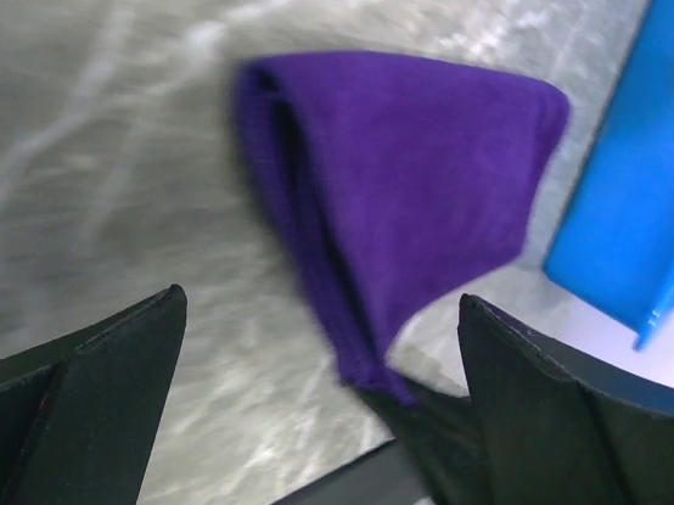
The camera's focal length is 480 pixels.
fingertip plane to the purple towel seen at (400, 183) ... 0.108m
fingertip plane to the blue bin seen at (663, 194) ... 0.250m
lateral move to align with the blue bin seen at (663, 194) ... right 0.316m
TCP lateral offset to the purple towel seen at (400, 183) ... right 0.038m
